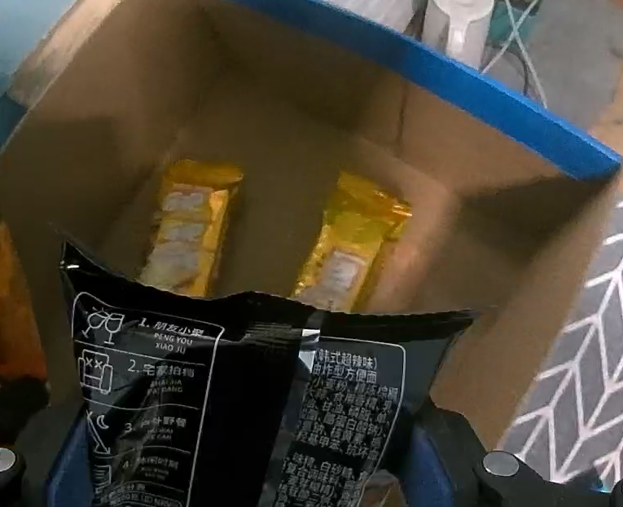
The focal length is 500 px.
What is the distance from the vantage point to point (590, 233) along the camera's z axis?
159 mm

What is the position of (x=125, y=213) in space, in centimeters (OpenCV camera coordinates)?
(-11.1, -2.4, 28.6)

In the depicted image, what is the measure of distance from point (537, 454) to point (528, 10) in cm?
99.2

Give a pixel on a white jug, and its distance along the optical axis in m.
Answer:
(456, 17), 0.798 m

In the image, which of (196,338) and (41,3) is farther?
(41,3)

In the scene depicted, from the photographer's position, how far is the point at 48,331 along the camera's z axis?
26.9cm

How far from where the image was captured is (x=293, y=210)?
27.7cm

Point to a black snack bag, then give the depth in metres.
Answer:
[244,445], 0.092 metres

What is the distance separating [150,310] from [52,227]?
0.596ft

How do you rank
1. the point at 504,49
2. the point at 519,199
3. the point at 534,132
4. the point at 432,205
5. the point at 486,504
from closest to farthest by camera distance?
the point at 486,504 → the point at 534,132 → the point at 519,199 → the point at 432,205 → the point at 504,49

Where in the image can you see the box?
(513, 298)

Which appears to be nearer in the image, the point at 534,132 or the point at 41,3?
the point at 534,132

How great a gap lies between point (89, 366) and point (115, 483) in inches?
0.99

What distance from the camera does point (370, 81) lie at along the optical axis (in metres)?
0.22

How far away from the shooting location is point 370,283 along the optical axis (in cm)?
25.0

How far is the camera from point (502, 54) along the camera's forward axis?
101.2 centimetres

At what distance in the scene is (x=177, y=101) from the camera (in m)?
0.28

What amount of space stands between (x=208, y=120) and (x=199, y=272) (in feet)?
0.35

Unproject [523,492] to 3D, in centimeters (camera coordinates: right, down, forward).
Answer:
(3.6, 3.9, 7.2)

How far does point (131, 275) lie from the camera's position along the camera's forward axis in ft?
0.91
